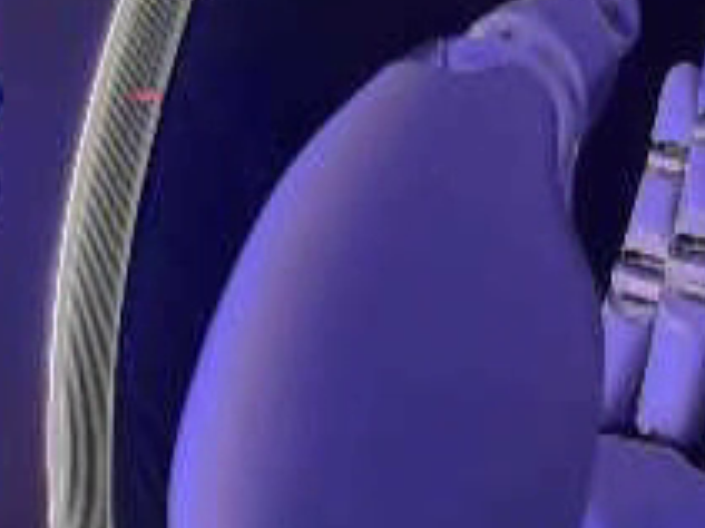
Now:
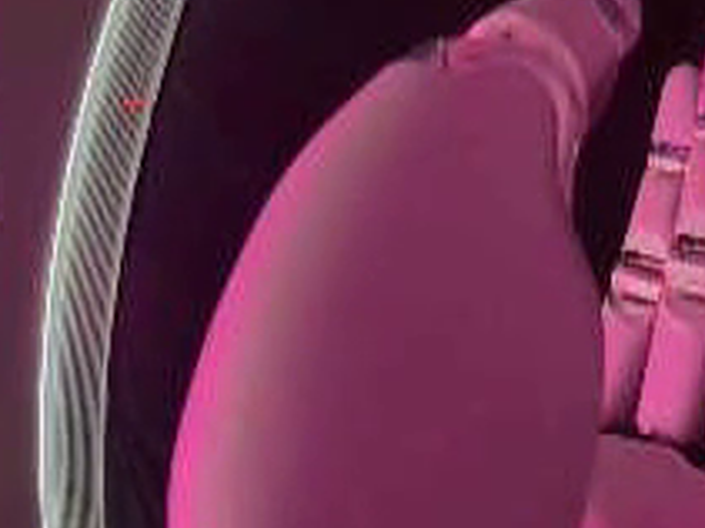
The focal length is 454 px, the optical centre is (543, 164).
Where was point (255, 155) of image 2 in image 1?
[263, 150]
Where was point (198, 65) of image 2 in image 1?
[206, 59]
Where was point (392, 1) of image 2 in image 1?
out of view
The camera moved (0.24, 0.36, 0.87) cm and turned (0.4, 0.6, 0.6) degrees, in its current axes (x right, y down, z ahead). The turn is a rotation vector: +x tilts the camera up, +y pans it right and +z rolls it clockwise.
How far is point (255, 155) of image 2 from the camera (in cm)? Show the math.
Match in image 1: (263, 150)
Lens distortion: too large to triangulate
Depth by eye ≈ 89.8 cm
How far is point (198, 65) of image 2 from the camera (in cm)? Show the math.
Match in image 1: (206, 59)
Lens distortion: too large to triangulate
Depth by eye ≈ 104.4 cm
